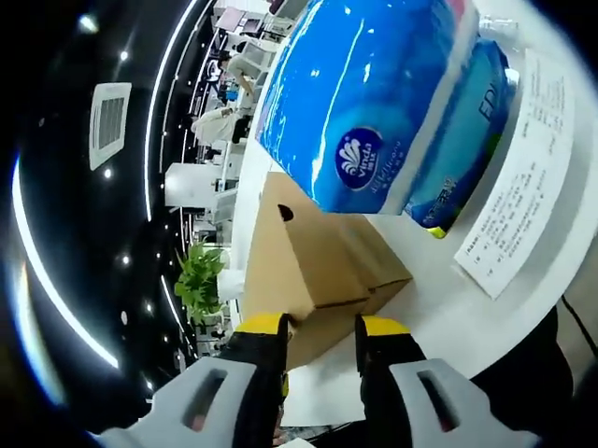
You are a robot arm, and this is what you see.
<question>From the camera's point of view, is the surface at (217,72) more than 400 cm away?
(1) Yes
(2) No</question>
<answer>2</answer>
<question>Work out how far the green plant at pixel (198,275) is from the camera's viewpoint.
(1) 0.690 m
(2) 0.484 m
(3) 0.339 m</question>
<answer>1</answer>
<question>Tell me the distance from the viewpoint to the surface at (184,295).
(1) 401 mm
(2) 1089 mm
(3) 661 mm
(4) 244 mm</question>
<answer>3</answer>
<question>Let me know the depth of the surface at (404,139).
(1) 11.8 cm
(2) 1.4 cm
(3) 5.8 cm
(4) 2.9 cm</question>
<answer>3</answer>
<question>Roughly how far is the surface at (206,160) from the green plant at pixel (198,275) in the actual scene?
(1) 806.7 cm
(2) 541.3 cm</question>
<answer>2</answer>
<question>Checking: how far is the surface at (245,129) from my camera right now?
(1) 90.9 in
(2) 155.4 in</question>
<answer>1</answer>
